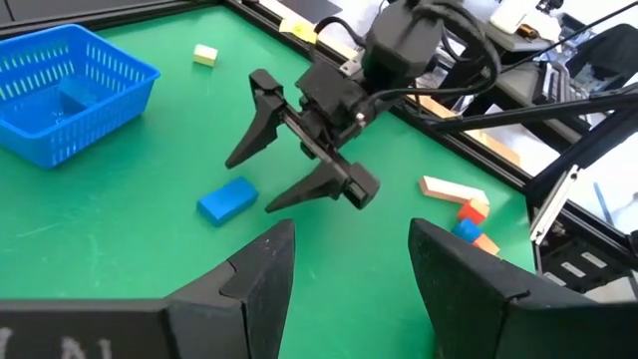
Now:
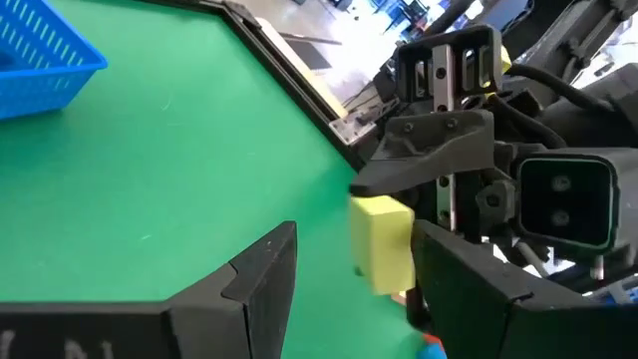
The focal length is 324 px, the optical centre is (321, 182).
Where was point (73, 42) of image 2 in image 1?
[134, 65]
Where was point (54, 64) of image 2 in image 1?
[128, 85]
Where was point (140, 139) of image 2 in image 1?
[196, 121]
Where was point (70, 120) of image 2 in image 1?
[149, 120]
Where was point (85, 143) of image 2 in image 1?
[163, 132]
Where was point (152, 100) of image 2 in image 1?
[194, 91]
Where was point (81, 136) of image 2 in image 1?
[159, 128]
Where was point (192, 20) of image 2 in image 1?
[202, 16]
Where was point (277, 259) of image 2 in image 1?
on the gripper
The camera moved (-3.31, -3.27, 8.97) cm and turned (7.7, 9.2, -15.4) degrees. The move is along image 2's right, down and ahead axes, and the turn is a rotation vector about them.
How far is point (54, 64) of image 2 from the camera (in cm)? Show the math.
In image 1: (128, 85)
Lens distortion: small
Without the rotation = (128, 85) rotated by (-7.7, -9.2, 15.4) degrees = (92, 65)
Parallax in x = 92 - 54 = 38 px
Pixels from centre = 92 - 321 = -229 px
Depth = (focal length × move right - pixels from centre × move ahead) / parallax = (324 × (-3.31) - (-229) × 8.97) / 38 = (-1072.44 - (-2054.13)) / 38 = 981.69 / 38 = 25.8 cm
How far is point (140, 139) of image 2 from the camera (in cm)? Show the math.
In image 1: (196, 121)
Lens distortion: small
Without the rotation = (196, 121) rotated by (-7.7, -9.2, 15.4) degrees = (153, 122)
Parallax in y = 122 - 139 = -17 px
Pixels from centre = 122 - 182 = -60 px
Depth = (focal length × move down - pixels from centre × move ahead) / parallax = (324 × (-3.27) - (-60) × 8.97) / (-17) = (-1059.48 - (-538.2)) / (-17) = -521.28 / (-17) = 30.7 cm
